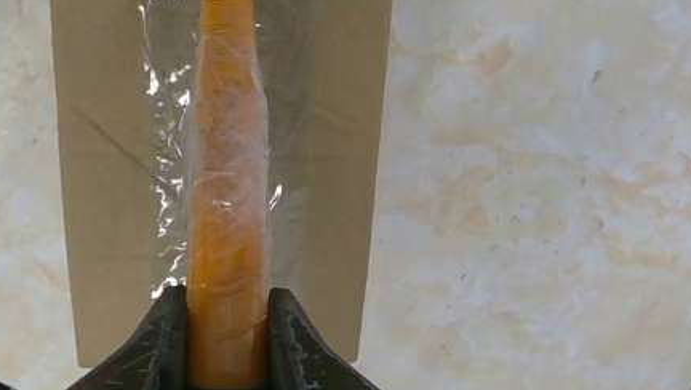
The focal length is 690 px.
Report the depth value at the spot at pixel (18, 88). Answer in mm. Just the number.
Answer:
291
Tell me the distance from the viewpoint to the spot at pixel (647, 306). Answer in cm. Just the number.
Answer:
42.9
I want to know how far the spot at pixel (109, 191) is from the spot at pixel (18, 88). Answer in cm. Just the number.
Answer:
12.8
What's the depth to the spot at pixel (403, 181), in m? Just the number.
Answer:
0.359
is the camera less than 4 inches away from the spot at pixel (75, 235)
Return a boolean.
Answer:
false
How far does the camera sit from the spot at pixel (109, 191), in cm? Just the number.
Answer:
19.8
